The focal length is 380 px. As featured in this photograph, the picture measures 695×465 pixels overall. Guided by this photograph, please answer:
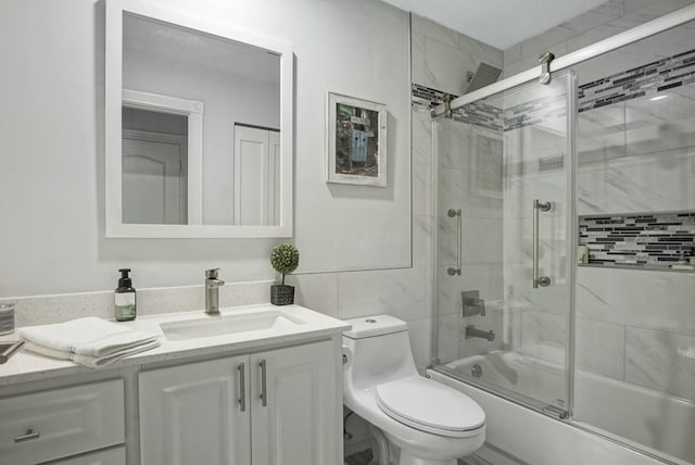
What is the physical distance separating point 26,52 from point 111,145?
37cm

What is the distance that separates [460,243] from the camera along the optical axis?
2174 millimetres

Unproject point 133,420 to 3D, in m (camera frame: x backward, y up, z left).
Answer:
(-1.00, -0.50, 0.57)

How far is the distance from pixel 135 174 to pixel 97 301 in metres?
0.47

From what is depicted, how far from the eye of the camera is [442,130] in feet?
7.32

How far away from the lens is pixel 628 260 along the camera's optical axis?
2.02 m

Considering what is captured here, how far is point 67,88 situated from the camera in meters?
1.31

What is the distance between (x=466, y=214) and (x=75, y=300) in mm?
1850

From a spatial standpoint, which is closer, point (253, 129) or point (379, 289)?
point (253, 129)

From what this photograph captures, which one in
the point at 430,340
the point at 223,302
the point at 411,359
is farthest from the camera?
the point at 430,340

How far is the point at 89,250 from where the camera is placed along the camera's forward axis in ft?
4.41

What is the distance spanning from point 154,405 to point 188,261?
628 millimetres

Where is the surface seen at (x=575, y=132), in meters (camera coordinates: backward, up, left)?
(-1.66, 0.44, -0.99)

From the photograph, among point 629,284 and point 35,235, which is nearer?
point 35,235

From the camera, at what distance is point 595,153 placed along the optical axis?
2113 mm

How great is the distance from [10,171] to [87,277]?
411mm

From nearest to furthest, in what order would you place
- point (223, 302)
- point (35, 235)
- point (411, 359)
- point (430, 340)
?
point (35, 235), point (223, 302), point (411, 359), point (430, 340)

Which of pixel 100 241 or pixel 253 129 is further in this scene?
pixel 253 129

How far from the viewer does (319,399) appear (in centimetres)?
127

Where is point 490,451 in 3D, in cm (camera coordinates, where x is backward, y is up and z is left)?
(-184, -106, -69)

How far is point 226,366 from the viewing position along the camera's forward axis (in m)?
1.11

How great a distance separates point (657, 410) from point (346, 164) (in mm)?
1905

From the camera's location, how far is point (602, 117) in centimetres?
210
